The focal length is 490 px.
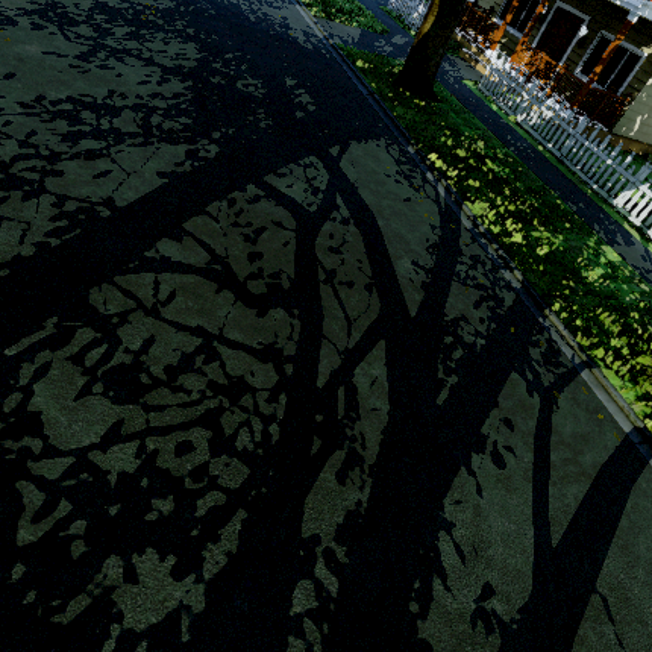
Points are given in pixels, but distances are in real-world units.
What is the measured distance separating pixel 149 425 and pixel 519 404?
3396 millimetres

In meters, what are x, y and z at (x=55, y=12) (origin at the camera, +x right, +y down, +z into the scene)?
(-4.23, -4.95, 7.58)

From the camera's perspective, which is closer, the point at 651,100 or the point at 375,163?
the point at 375,163

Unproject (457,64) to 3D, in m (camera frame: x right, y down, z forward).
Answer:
(4.26, -8.47, 14.70)

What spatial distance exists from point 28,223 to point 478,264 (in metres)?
5.14

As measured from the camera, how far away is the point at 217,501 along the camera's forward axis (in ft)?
10.7

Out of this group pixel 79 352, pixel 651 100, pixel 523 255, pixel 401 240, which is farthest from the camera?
pixel 651 100

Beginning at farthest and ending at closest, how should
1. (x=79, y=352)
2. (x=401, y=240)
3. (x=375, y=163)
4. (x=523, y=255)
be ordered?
(x=375, y=163) → (x=523, y=255) → (x=401, y=240) → (x=79, y=352)

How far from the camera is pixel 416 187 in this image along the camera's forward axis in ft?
24.8

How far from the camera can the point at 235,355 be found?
4.09 m

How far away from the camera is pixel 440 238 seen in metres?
6.62

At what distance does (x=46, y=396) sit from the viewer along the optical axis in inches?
133

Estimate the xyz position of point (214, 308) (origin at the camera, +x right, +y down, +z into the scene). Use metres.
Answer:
(-0.96, -0.17, 4.37)

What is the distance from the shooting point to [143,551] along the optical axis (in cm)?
295

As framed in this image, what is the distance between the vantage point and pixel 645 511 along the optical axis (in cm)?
435

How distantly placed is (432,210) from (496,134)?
5.11 metres

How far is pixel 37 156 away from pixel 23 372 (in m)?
2.72

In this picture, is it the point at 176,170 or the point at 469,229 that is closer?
the point at 176,170

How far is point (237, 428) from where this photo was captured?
12.0 feet

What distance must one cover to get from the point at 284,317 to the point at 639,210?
8600 millimetres

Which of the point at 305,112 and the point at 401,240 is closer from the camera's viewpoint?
the point at 401,240

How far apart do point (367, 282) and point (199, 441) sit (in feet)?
8.61

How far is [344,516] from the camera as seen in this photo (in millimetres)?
3442
